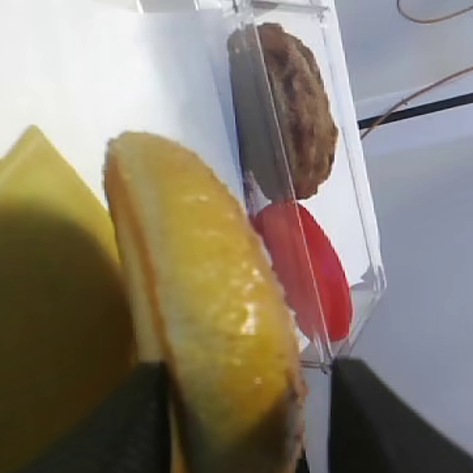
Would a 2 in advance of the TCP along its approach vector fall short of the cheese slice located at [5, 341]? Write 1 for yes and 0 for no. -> 0
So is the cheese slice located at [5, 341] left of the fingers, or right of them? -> The answer is left.
